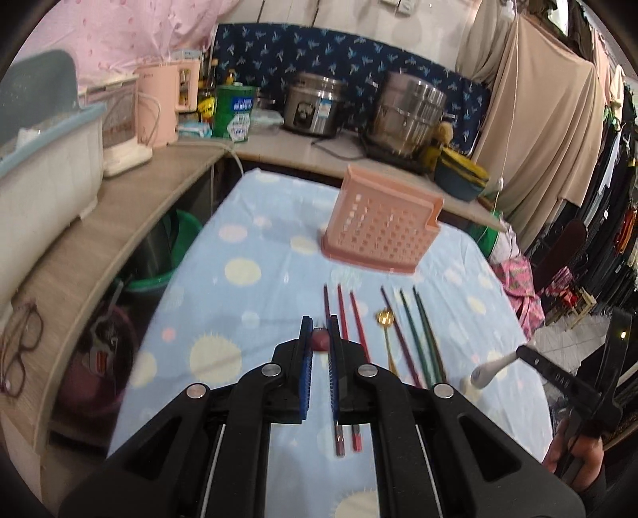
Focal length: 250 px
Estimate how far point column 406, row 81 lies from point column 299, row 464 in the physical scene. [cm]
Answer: Best guess: 102.2 cm.
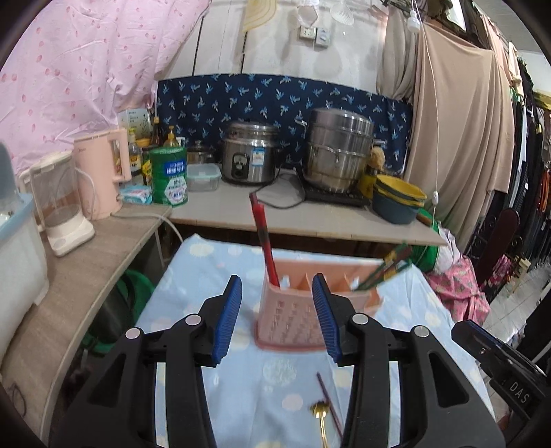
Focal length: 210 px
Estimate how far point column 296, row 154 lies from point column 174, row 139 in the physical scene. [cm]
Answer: Best guess: 64.4 cm.
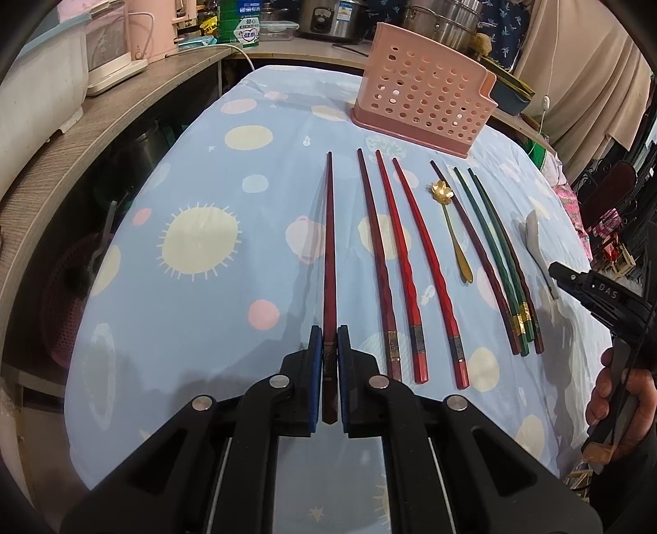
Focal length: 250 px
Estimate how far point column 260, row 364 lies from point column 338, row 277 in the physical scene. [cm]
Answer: Best guess: 7.9 cm.
